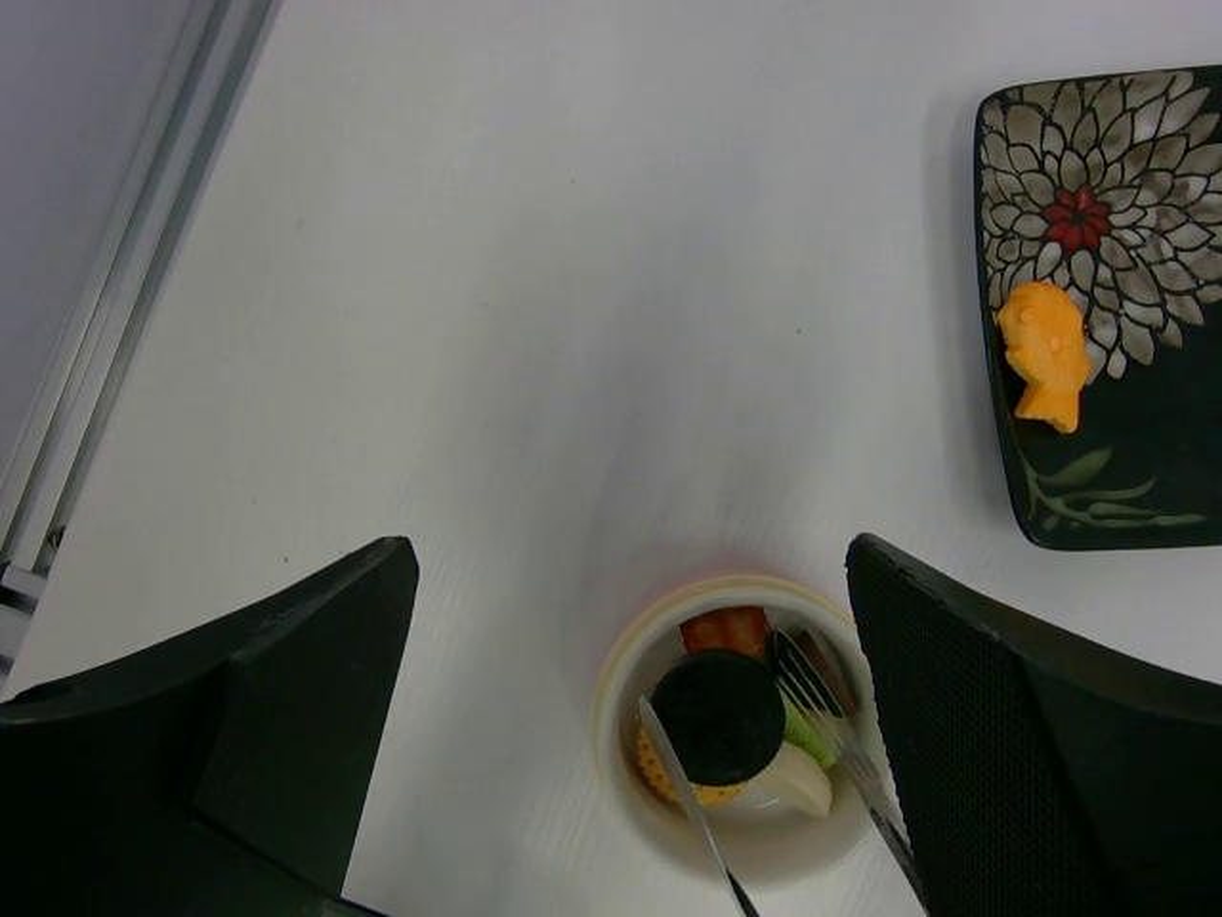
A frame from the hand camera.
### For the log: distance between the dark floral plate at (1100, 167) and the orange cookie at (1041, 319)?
8.1 cm

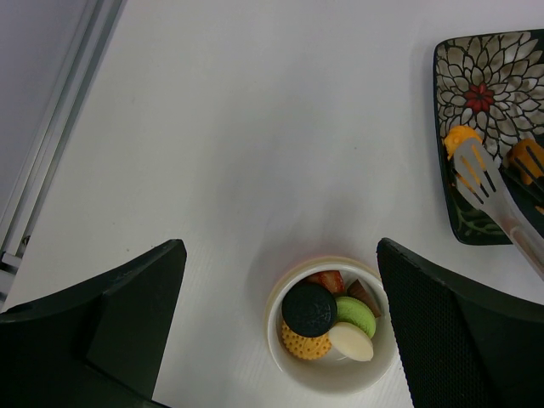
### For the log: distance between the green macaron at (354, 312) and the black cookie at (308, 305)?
3.9 cm

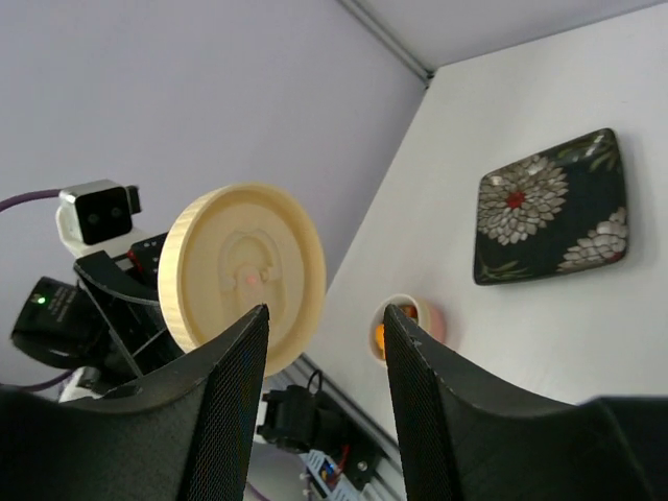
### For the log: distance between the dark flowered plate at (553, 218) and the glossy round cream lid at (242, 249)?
44.6 cm

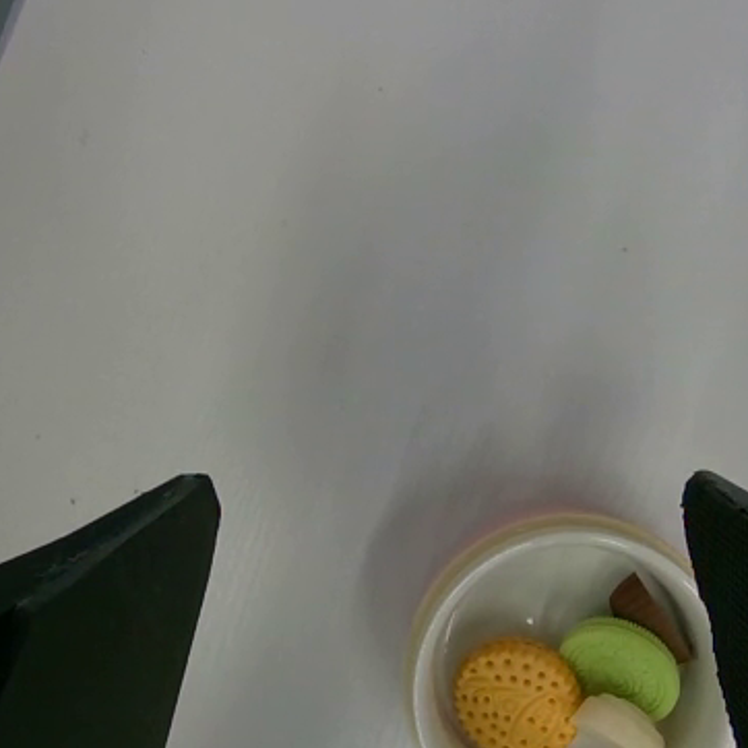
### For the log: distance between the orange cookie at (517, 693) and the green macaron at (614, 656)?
3.7 cm

